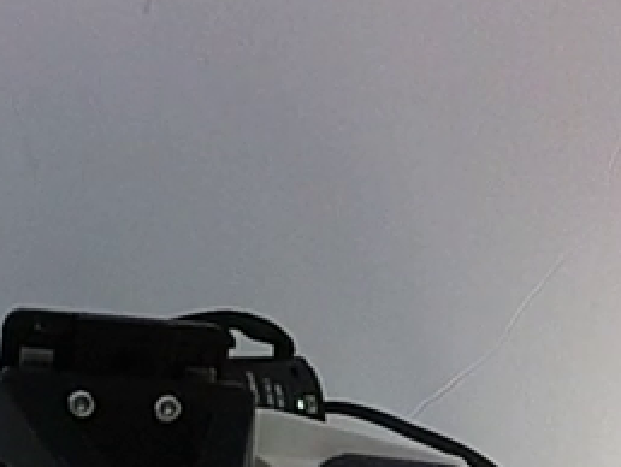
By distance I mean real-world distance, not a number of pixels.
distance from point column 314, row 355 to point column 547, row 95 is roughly 33 cm
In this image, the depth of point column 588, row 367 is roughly 85 cm.
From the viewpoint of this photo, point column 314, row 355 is 77 cm away.
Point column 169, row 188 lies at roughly 69 cm from the camera.
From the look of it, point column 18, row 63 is 63 cm from the camera.
